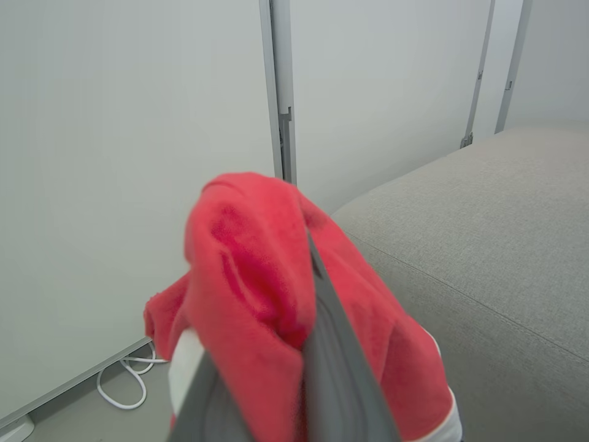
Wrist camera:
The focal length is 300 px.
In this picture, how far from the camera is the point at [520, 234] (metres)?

0.431 m.

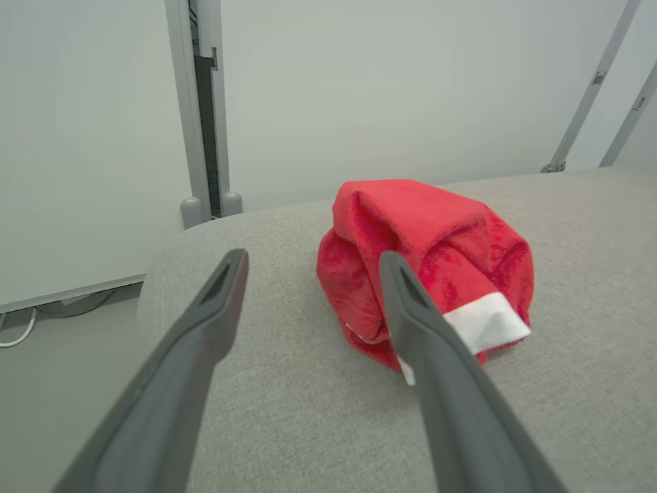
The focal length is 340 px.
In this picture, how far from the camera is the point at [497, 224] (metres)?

0.216 m.

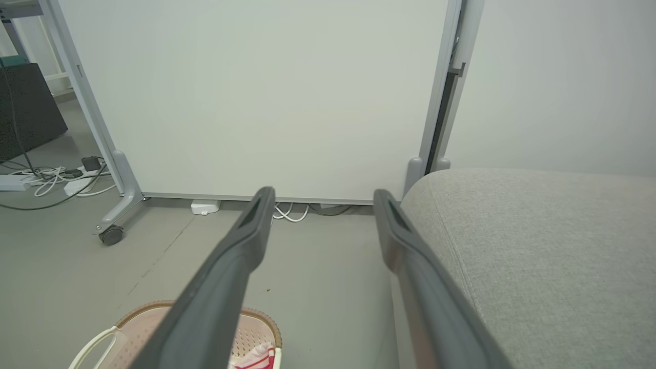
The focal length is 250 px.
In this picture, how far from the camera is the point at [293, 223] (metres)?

0.845 m.

